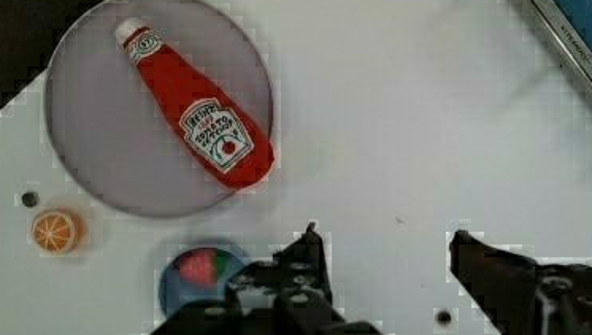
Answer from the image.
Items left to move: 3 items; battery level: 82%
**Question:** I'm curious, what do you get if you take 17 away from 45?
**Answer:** Taking 17 away from 45 leaves 28.

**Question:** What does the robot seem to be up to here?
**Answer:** It seems to be sorting or moving toy food items onto or off dishes.

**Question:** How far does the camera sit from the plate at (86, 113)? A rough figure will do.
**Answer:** 53cm

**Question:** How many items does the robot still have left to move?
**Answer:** There are 3 items left to move.

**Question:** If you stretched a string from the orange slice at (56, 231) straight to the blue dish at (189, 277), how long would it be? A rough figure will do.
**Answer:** 16cm

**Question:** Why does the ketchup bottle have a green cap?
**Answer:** The ketchup bottle's cap is actually white, not green.

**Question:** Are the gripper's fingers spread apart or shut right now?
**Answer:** They're open.

